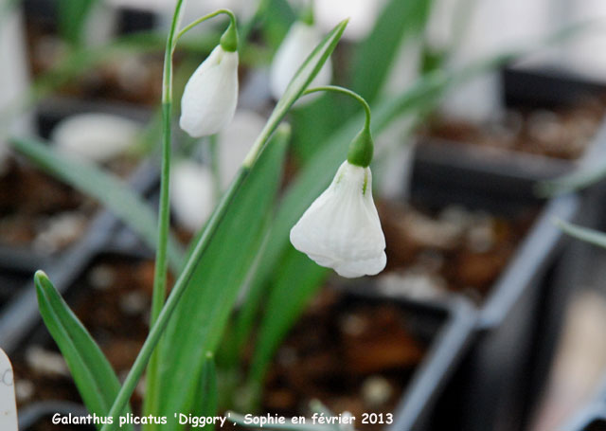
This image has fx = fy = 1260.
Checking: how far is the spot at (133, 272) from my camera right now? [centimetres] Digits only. 36.1
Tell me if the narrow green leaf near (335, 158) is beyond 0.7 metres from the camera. No
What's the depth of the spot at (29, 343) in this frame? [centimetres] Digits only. 31.9
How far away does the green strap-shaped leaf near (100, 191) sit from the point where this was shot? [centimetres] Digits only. 29.6
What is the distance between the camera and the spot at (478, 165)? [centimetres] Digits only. 43.0
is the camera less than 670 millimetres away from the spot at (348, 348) Yes
